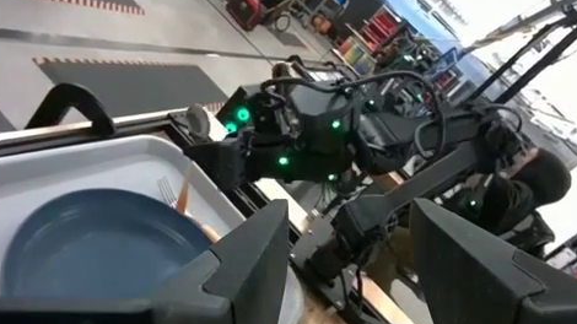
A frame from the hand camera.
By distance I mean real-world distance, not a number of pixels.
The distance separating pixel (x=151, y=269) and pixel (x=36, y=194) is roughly 0.15 m.
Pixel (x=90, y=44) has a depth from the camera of 2.43 m.
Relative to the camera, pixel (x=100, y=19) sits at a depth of 2.74 m.
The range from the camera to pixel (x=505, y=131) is 0.55 m.
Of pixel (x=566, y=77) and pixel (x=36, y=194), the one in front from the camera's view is pixel (x=36, y=194).
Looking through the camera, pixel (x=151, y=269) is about 0.48 m away.
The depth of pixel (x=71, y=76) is 2.11 m.
